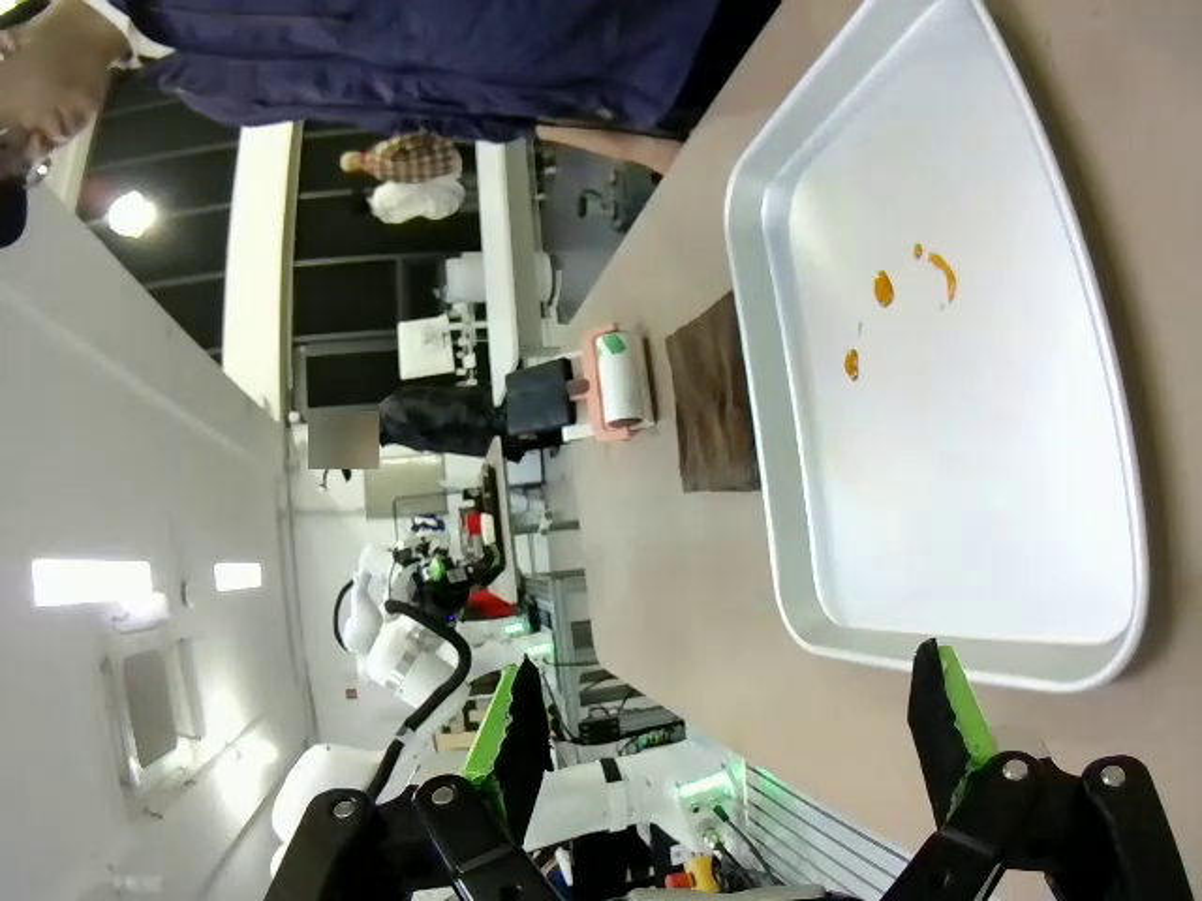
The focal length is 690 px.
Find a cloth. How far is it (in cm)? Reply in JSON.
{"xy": [716, 430], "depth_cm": 58.8}
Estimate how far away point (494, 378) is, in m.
2.26
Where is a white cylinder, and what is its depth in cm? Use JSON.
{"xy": [620, 355], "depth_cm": 75.9}
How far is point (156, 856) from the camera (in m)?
2.23
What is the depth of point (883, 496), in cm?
38.4
